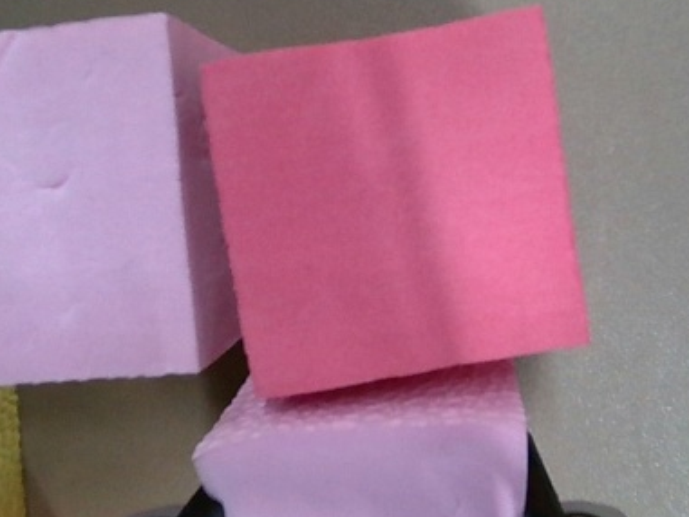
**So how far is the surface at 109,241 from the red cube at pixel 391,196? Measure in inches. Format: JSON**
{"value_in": 1.9}

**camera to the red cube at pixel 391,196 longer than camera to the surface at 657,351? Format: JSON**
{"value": false}

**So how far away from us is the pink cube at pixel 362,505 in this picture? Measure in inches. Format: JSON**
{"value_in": 4.8}

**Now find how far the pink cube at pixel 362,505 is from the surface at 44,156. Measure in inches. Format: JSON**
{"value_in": 3.1}

